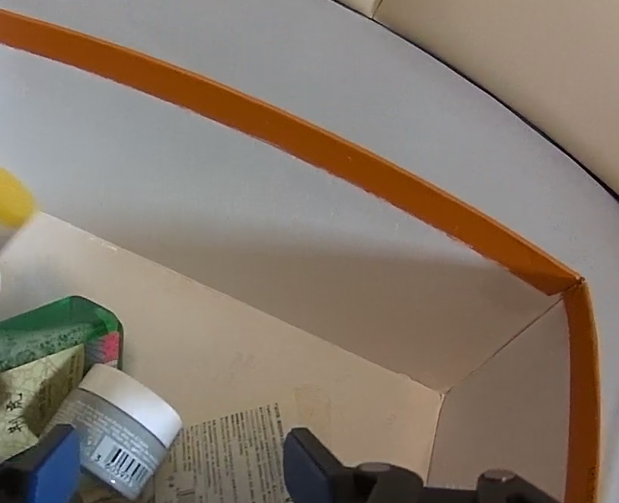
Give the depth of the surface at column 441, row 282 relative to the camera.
243 mm
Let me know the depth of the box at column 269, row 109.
203 mm
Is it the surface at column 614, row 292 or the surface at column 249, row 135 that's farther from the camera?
the surface at column 614, row 292
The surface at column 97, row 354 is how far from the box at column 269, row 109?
111 mm
